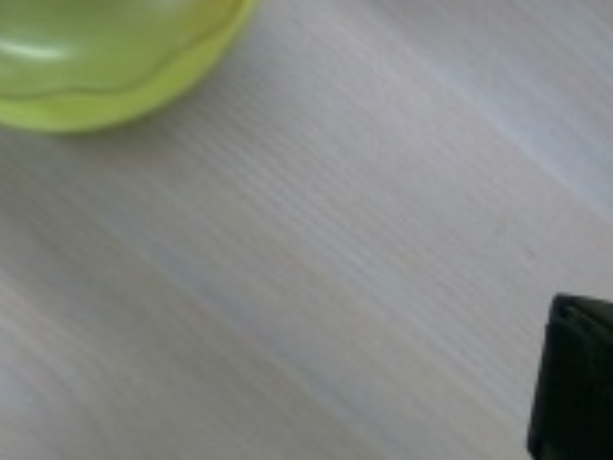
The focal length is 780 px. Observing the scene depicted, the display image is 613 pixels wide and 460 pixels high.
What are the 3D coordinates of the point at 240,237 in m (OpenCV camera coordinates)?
(-0.017, 0.002, 0.192)

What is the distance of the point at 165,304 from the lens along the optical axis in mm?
187

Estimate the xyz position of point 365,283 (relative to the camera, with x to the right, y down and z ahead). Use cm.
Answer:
(1.3, 1.3, 19.9)

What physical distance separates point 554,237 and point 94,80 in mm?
125

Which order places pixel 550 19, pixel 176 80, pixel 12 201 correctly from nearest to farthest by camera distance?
1. pixel 176 80
2. pixel 12 201
3. pixel 550 19

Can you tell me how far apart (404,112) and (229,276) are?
59 millimetres

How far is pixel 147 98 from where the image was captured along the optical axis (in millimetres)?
149

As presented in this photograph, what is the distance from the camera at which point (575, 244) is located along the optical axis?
8.33 inches

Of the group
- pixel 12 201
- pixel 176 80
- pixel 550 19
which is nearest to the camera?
pixel 176 80

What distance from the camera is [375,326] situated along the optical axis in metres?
0.199

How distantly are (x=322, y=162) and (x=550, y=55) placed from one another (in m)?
0.063

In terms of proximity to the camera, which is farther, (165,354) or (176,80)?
(165,354)

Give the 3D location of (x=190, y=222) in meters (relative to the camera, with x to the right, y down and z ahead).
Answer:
(-0.029, -0.002, 0.189)

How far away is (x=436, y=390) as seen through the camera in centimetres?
20.2

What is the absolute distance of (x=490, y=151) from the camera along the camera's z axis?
208 millimetres

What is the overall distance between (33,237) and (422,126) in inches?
3.92

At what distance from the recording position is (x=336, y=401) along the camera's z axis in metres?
0.196

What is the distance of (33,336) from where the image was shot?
179 millimetres

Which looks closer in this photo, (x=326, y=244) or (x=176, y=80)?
(x=176, y=80)

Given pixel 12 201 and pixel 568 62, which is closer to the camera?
pixel 12 201

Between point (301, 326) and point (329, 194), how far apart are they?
0.109 ft

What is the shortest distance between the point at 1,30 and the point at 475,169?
12.2 centimetres

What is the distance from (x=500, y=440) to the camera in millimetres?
205
